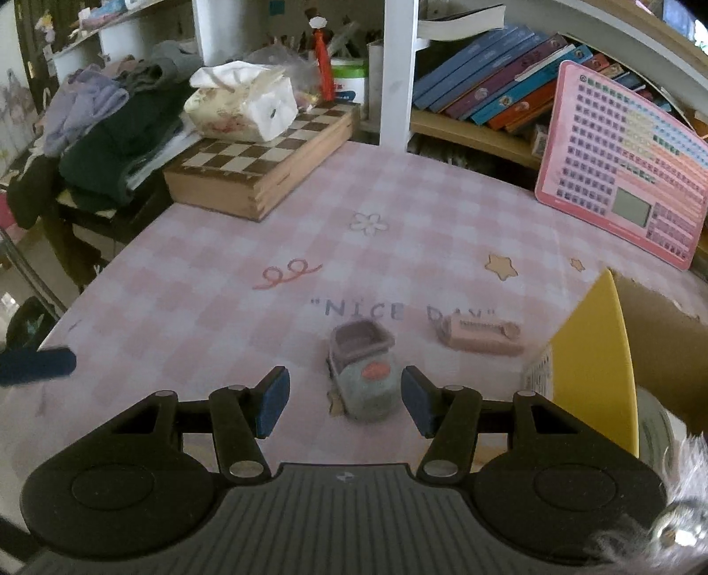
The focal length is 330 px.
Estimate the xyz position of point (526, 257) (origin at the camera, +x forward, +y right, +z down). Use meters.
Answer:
(0.314, 0.198, -0.039)

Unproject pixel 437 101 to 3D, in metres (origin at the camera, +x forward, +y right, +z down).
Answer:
(0.451, 0.155, -0.309)

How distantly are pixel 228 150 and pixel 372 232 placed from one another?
0.21 meters

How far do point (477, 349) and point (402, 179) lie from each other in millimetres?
250

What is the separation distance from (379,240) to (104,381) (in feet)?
0.95

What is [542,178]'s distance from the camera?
368 mm

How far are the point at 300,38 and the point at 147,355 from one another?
690 millimetres

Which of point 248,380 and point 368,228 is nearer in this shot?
point 248,380

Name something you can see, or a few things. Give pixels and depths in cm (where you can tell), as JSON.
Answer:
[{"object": "yellow box", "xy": [593, 354], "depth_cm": 13.1}, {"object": "pink keyboard toy", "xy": [620, 164]}, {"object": "wooden chessboard box", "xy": [261, 168], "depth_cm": 32.5}, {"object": "small grey-and-mauve toy truck", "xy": [363, 376], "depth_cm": 19.0}, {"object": "tissue box", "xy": [244, 106], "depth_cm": 31.5}]

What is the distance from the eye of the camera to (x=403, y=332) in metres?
0.26

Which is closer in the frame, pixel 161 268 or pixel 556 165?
pixel 161 268

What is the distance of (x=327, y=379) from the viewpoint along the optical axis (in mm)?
230

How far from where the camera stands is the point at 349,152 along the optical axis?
0.45m

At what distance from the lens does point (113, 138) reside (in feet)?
1.18

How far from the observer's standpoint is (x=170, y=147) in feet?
1.27

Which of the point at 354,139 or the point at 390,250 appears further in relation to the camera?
the point at 354,139

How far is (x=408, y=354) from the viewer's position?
0.24 meters

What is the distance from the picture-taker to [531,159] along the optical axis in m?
0.39
